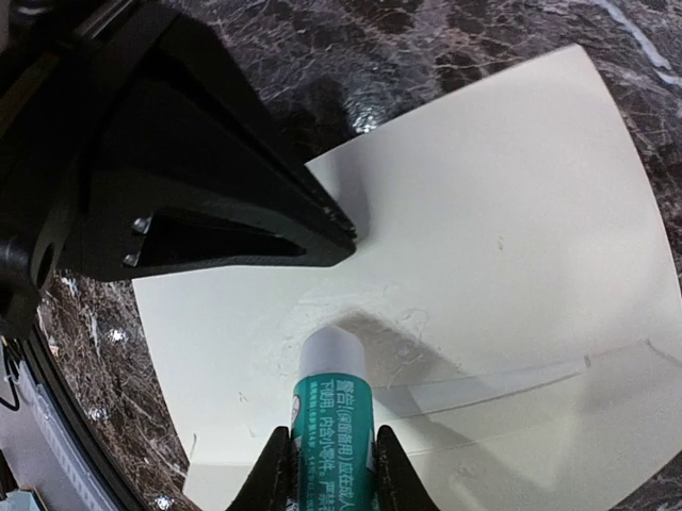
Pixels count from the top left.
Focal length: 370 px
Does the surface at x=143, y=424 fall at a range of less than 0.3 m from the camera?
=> Yes
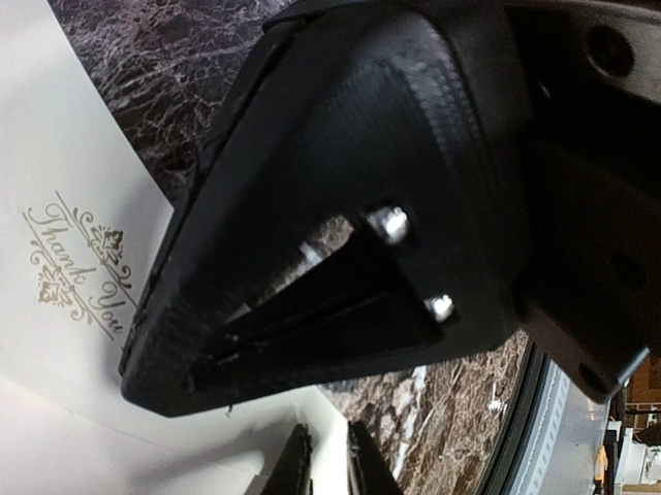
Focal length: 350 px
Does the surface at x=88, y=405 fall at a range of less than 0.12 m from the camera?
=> Yes
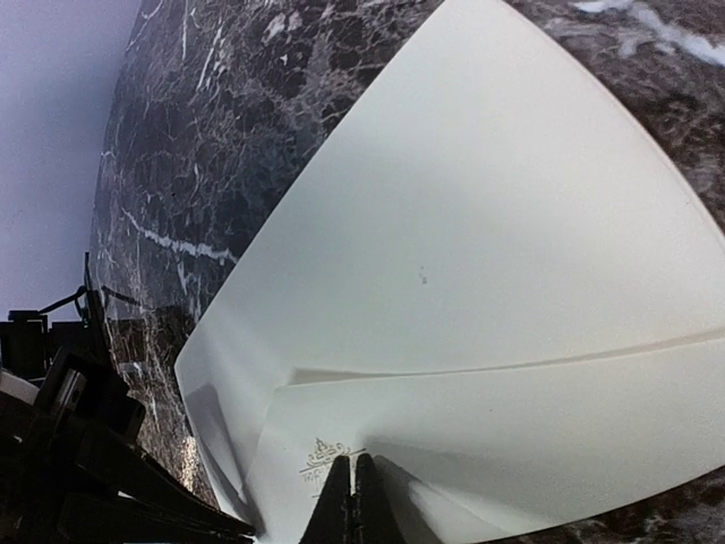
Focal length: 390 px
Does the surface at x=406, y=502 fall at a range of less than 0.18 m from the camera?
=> Yes
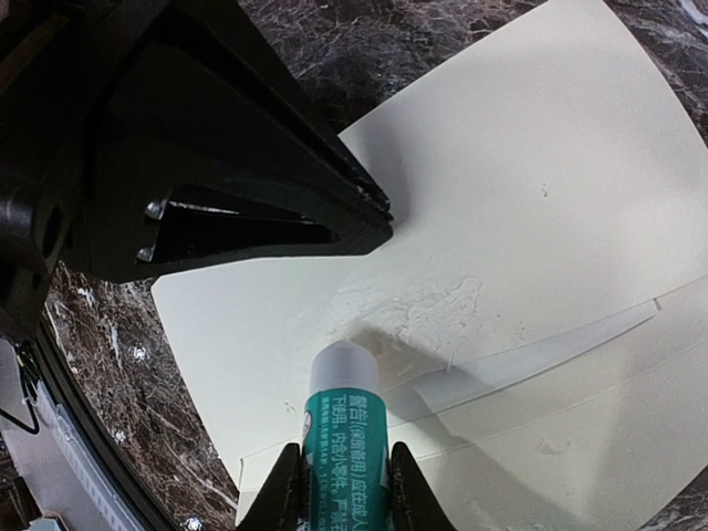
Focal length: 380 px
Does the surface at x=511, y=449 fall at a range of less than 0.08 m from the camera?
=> No
